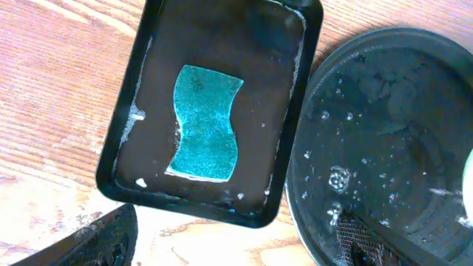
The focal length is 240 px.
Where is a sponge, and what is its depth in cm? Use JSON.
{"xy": [205, 123], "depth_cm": 27.6}
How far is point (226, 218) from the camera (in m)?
0.276
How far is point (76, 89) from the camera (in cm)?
26.1
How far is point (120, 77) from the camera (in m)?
0.270
